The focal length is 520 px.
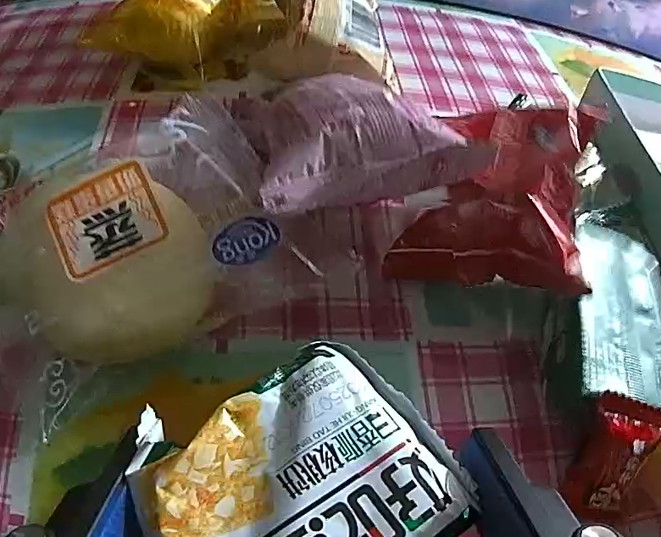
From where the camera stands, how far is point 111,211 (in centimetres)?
13.3

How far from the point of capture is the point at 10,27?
0.274 meters

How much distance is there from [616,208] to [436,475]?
0.566ft

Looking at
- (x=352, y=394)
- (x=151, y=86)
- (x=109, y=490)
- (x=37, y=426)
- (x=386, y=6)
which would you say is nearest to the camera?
(x=109, y=490)

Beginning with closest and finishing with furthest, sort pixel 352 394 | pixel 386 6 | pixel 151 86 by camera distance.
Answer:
pixel 352 394 < pixel 151 86 < pixel 386 6

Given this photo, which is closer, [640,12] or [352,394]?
[352,394]

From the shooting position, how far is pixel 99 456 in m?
0.133

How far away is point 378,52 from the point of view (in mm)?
220

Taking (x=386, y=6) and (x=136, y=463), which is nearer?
(x=136, y=463)

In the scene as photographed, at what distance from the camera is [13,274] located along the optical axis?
0.127 m

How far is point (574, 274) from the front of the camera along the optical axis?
145 millimetres

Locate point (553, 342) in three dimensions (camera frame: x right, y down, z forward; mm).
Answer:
(77, 25, 166)

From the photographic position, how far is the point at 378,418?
10.8cm

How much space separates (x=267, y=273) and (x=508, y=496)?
0.284 feet

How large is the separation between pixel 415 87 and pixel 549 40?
0.153 metres

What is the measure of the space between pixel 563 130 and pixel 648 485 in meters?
0.119

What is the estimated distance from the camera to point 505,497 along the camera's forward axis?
89 millimetres

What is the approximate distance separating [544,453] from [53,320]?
152 millimetres

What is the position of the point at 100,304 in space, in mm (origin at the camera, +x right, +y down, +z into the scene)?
(-60, 9, 127)

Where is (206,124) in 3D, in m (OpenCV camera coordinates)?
(-0.038, -0.045, 0.153)

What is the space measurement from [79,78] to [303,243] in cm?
17.9

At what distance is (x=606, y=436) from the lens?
0.424 ft

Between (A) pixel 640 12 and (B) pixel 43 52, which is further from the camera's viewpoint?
(A) pixel 640 12
